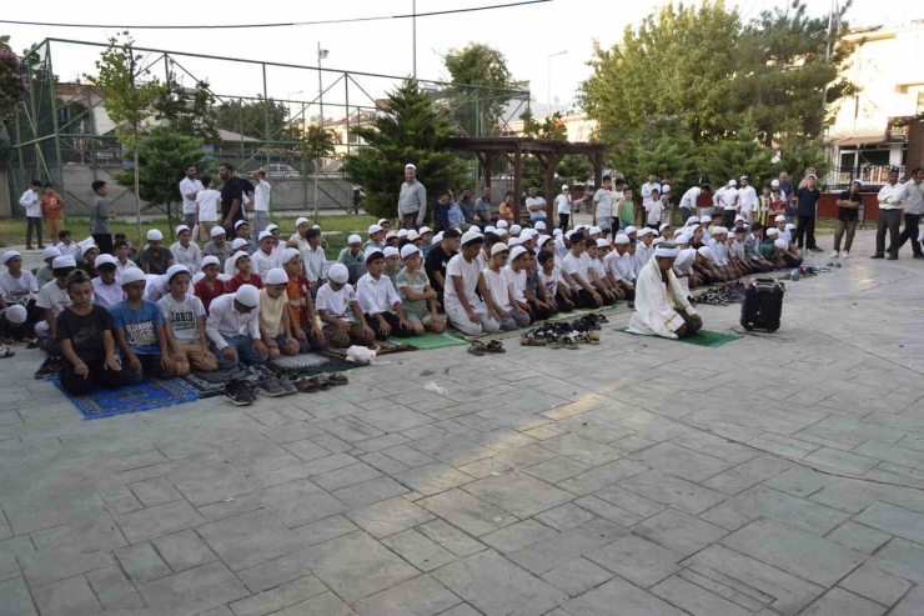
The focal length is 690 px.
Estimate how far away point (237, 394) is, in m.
5.88
